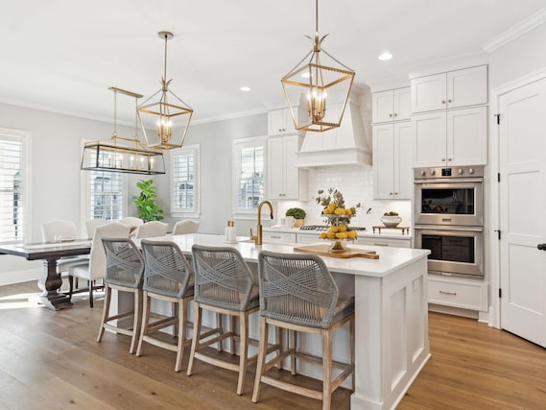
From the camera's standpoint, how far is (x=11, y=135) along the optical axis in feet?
19.1

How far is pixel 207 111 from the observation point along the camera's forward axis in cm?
668

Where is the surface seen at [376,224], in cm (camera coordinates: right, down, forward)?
(148, 27, 528)

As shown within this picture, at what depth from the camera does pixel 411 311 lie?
2.67 meters

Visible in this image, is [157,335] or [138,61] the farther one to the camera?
[138,61]

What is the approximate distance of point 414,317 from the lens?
274 cm

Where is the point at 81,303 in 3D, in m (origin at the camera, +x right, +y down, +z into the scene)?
(-2.44, 1.26, 4.75)

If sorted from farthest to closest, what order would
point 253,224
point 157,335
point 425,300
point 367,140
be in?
point 253,224, point 367,140, point 157,335, point 425,300

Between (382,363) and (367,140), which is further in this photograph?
(367,140)

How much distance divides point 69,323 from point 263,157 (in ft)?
12.2

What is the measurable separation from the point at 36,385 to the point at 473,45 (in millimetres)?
4920

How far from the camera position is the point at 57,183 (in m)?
6.37

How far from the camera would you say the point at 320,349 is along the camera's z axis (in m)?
2.70

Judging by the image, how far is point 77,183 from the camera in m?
6.64

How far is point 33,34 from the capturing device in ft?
11.7

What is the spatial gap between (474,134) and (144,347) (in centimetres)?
401

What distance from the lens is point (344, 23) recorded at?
3.36 metres

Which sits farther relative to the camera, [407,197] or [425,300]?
[407,197]

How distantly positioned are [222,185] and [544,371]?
5358 millimetres

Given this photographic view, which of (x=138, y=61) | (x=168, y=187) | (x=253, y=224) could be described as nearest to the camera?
(x=138, y=61)

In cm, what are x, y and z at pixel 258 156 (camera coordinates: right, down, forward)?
(-25, -83, 642)

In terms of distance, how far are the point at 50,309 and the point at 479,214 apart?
5.08 meters

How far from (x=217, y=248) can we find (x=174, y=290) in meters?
0.72
